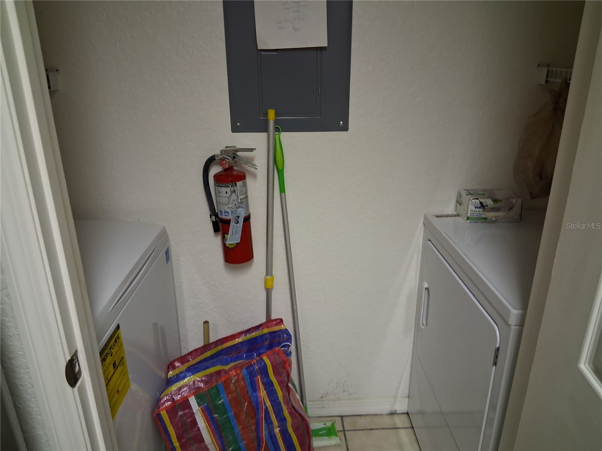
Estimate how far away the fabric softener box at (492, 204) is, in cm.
158.0
